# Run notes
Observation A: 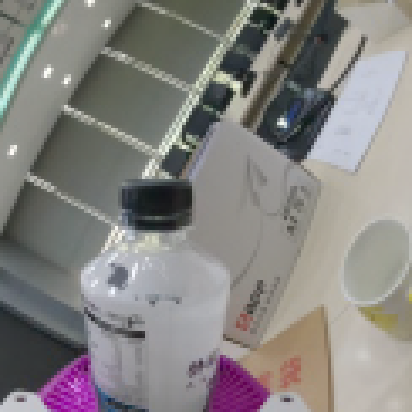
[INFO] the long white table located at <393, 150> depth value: 364 millimetres.
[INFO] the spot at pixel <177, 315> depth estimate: 79 millimetres.
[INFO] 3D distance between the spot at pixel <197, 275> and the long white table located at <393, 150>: 411 millimetres.
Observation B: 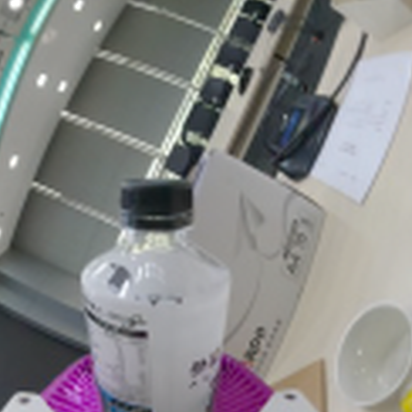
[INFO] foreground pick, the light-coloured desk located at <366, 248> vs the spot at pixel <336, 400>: The spot at pixel <336, 400>.
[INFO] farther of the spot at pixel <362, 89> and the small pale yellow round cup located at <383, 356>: The spot at pixel <362, 89>.
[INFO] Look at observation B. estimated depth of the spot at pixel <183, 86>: 5076 millimetres.
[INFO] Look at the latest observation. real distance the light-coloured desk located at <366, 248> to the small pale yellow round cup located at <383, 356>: 164 millimetres.
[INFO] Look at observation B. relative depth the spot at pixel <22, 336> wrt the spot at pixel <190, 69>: -1574 millimetres.
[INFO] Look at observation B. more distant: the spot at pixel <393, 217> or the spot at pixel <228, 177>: The spot at pixel <228, 177>.
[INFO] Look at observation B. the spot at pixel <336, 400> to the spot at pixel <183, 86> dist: 5412 millimetres.
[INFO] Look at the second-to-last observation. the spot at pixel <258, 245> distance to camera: 447 millimetres.
